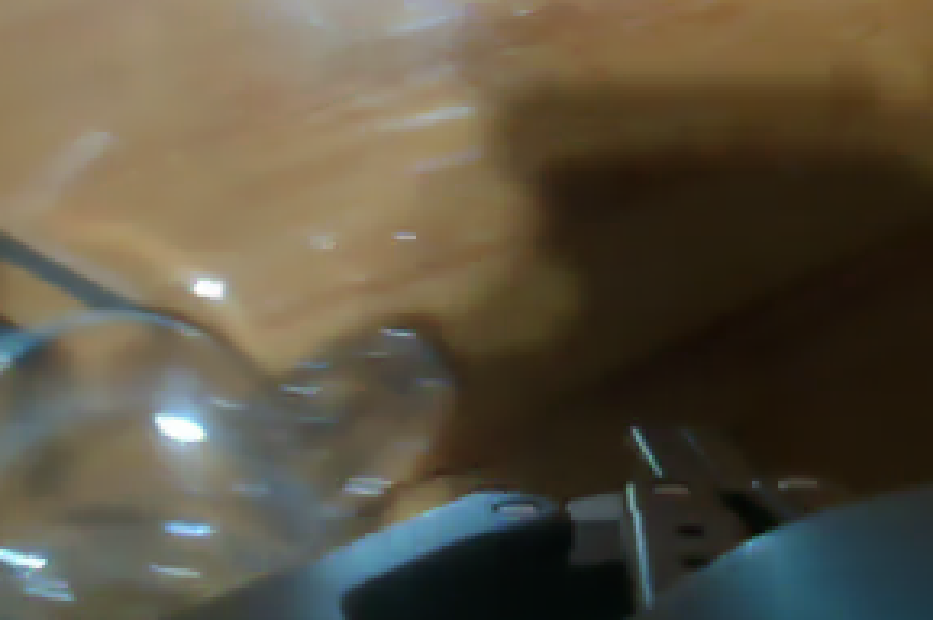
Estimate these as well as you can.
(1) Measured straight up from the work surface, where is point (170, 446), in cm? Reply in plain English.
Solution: It's 0.0 centimetres up.
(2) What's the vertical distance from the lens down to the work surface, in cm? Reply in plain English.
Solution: It's 38.7 centimetres up.
